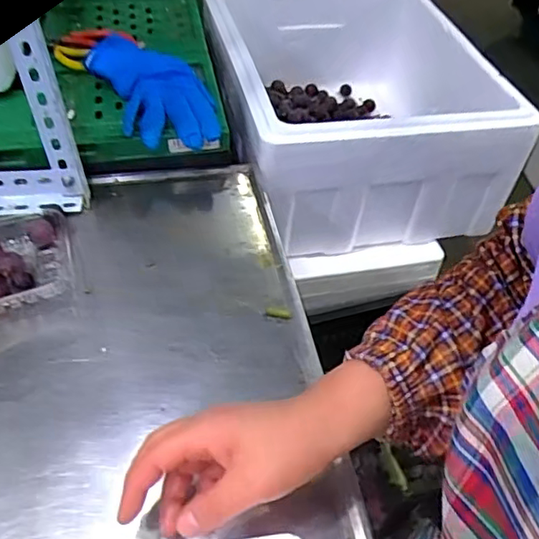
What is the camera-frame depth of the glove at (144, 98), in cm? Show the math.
Edge pixels: (120, 34), (186, 146)
Real size across the view ≈ 15.4 cm
Size in pixels = √((186 − 120)² + (146 − 34)²) = 130 px
Focal length ≈ 560 px
Depth = focal length × real size / size in pixels = 560 × 15.4 / 130 = 66.3 cm
